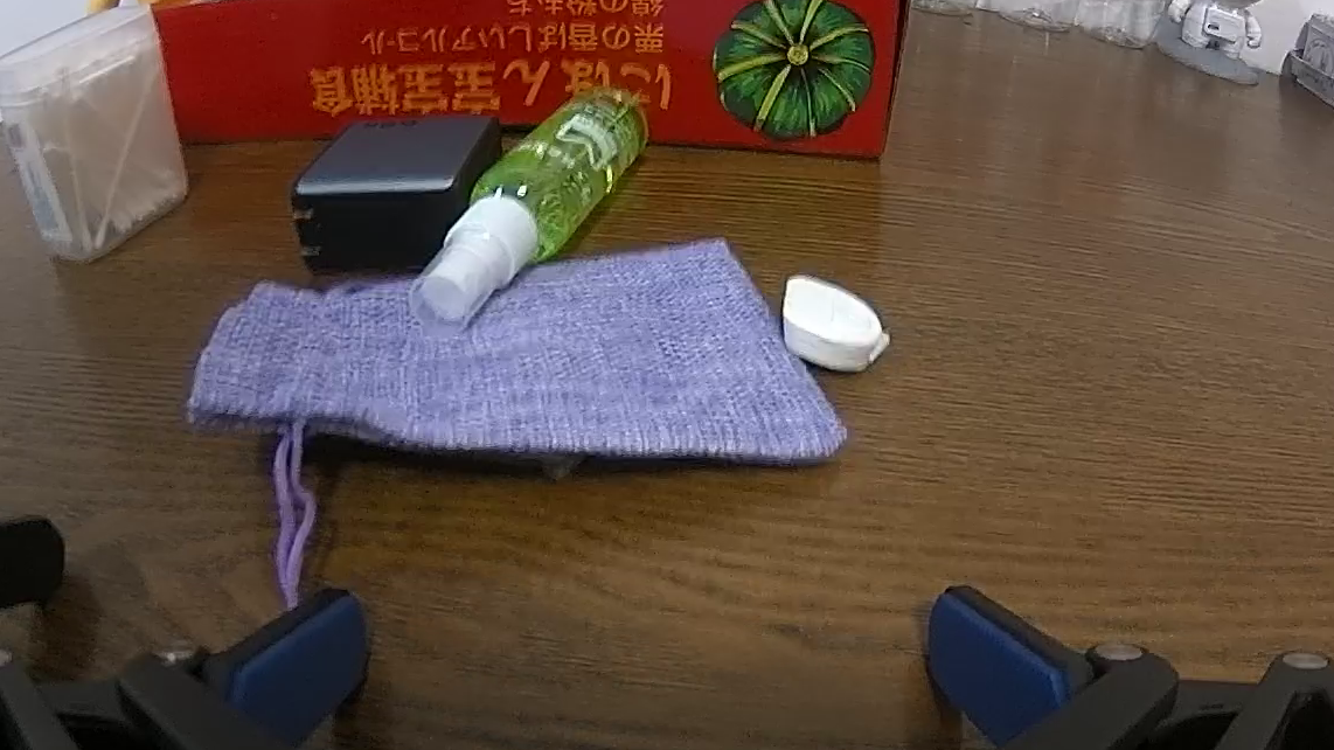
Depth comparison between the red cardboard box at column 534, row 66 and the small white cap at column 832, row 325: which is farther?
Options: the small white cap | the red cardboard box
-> the red cardboard box
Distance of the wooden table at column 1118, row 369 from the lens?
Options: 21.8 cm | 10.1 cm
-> 21.8 cm
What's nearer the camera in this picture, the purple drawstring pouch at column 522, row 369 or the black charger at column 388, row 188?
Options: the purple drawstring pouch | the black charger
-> the purple drawstring pouch
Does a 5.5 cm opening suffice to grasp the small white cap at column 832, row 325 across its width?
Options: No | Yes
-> Yes
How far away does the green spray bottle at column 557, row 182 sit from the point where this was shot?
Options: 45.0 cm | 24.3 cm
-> 24.3 cm
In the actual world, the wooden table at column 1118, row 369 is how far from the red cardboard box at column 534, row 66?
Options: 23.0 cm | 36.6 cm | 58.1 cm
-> 23.0 cm
